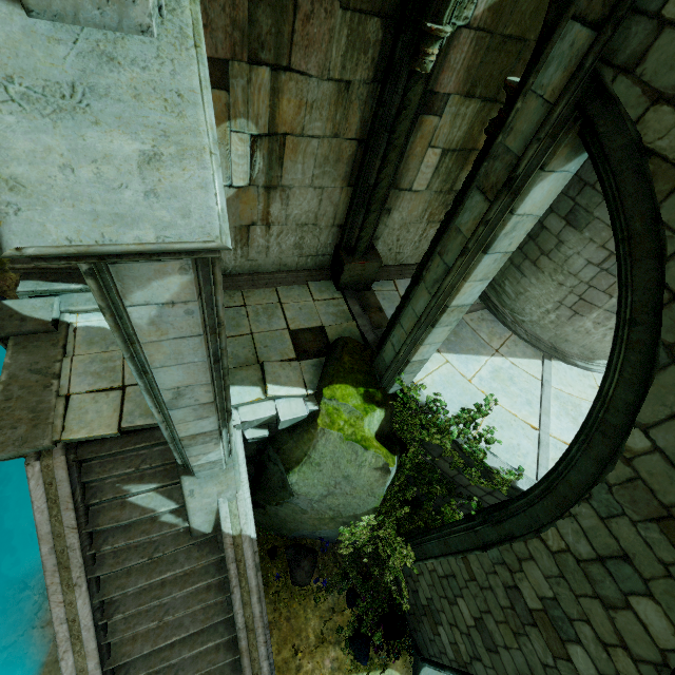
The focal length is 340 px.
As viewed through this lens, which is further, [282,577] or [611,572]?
[282,577]

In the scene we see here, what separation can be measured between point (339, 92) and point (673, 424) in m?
6.09

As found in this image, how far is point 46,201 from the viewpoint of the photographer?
1414 mm

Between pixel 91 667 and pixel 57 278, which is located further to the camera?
pixel 57 278

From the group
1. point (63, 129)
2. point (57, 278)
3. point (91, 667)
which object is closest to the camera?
point (63, 129)

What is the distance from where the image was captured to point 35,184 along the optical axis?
1396 mm

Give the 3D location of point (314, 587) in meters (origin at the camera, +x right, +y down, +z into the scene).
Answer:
(-0.52, 5.71, 7.69)

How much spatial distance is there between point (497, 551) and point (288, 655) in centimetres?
536

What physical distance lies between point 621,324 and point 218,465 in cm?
567

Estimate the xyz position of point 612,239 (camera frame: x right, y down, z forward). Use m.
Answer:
(5.68, -2.02, 6.98)

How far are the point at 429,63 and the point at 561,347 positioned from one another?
7.45 metres

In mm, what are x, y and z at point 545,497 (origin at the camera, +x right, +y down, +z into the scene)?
(2382, 1827, 3859)

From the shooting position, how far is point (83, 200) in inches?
57.5

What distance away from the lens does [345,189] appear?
7.03 meters

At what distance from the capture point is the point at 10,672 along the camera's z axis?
23.8ft

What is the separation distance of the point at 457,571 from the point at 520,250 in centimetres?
734

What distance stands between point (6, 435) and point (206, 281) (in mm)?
5168

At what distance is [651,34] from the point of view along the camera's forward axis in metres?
2.45

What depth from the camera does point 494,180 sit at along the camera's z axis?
12.4 ft

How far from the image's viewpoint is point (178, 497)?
600cm

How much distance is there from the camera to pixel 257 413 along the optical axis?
6.36 meters

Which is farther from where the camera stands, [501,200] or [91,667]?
[91,667]

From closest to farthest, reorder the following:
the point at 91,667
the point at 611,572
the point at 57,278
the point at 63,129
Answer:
the point at 63,129 → the point at 611,572 → the point at 91,667 → the point at 57,278
